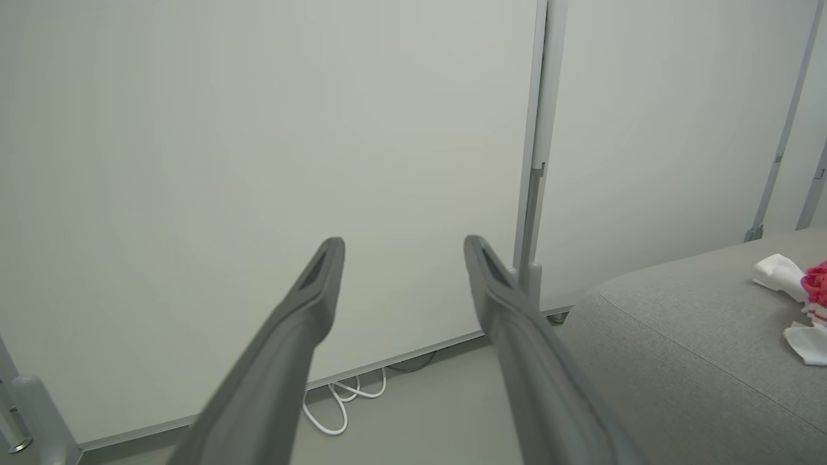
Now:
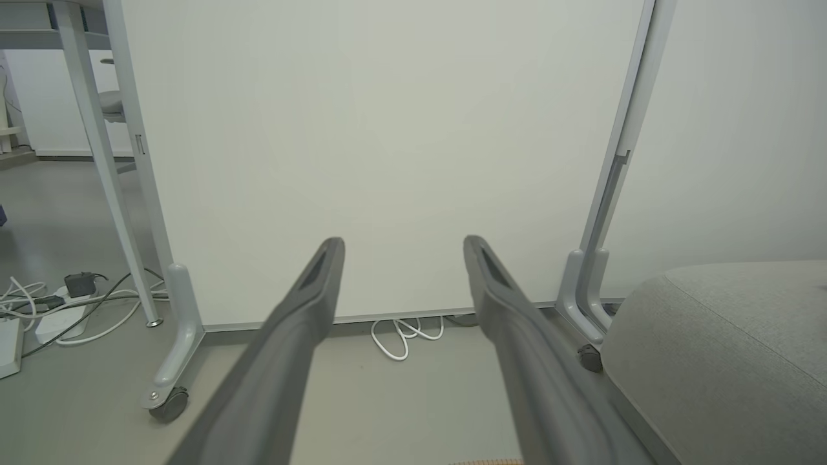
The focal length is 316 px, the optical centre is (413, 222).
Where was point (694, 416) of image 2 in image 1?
[657, 450]
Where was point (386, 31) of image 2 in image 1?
[257, 60]
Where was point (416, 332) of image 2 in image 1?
[355, 392]
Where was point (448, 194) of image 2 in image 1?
[364, 235]
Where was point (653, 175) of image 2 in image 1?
[570, 183]
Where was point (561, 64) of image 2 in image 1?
[462, 82]
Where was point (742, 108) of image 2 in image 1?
[638, 109]
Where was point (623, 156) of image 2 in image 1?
[539, 169]
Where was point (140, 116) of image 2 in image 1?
out of view
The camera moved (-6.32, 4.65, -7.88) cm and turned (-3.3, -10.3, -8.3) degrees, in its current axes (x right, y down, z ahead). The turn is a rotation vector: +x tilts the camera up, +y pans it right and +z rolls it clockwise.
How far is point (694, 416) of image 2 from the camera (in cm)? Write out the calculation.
Same point in image 1: (657, 450)
Lens distortion: too large to triangulate
Depth ≈ 43.4 cm
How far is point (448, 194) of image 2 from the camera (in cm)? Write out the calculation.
Same point in image 1: (364, 235)
Lens distortion: small
With the camera's turn undone = (364, 235) rotated by (3.3, 10.3, 8.3) degrees = (421, 214)
Disparity in x = 421 − 448 = -27 px
Pixels from centre = 421 − 413 = 8 px
Depth = (focal length × move right − pixels from centre × move ahead) ÷ disparity = (316 × (-6.32) − 8 × (-7.88)) ÷ (-27) = (-1997.12 − (-63.04)) ÷ (-27) = -1934.08 ÷ (-27) = 71.6 cm
